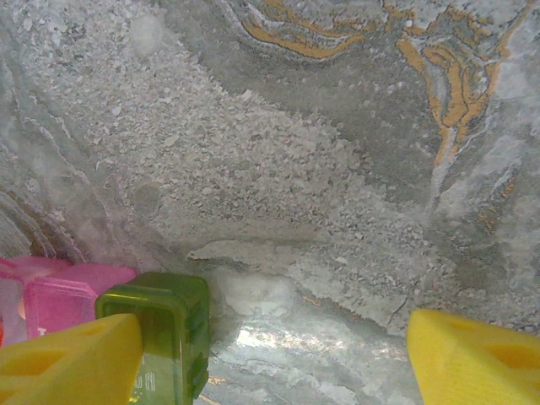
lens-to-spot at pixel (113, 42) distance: 10.9 centimetres
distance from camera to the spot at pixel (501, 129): 8.6 centimetres
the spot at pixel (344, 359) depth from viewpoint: 10.7 centimetres
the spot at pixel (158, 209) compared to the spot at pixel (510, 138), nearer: the spot at pixel (510, 138)
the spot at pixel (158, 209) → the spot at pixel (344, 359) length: 8.0 centimetres
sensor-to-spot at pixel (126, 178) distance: 11.6 centimetres
